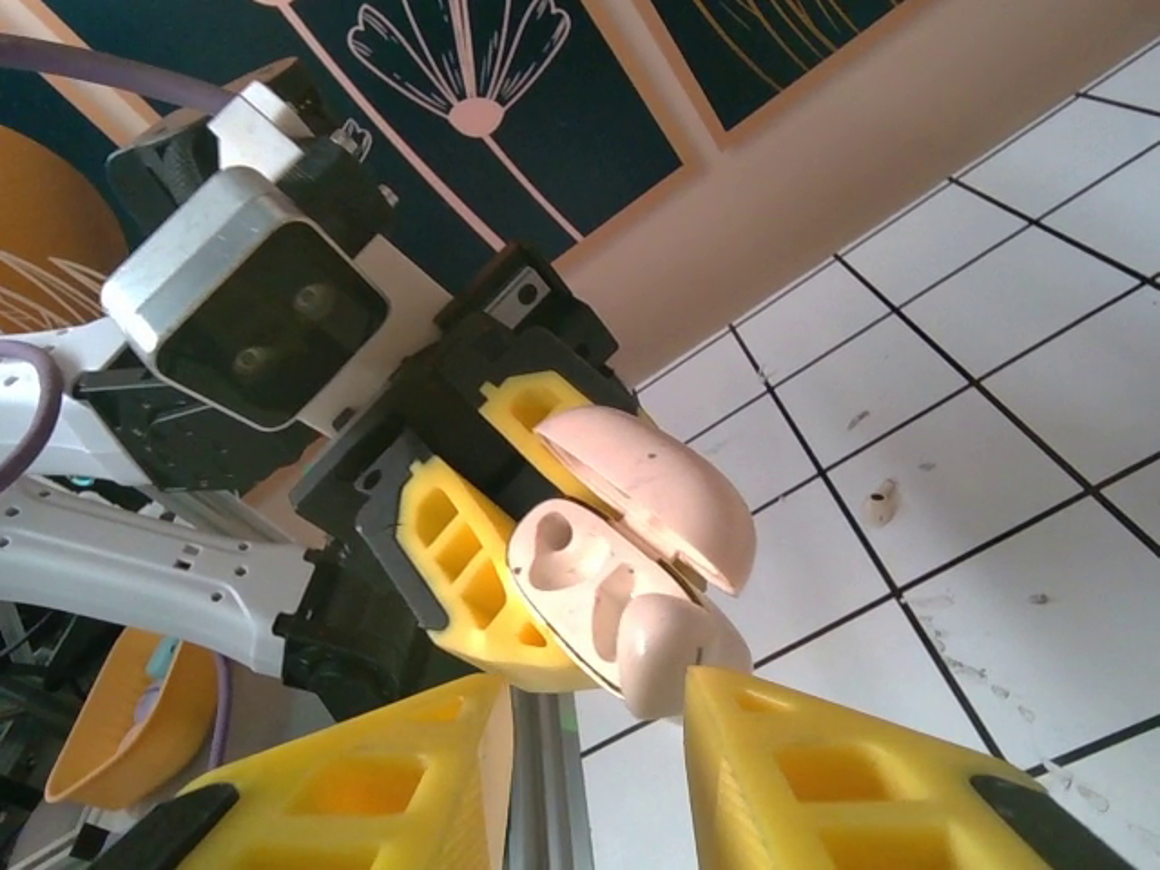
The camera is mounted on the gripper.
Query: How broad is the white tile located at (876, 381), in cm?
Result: about 9.4 cm
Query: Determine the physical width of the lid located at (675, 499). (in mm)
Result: about 19 mm
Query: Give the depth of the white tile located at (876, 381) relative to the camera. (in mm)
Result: about 463 mm
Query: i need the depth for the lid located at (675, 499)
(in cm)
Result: about 12.1 cm
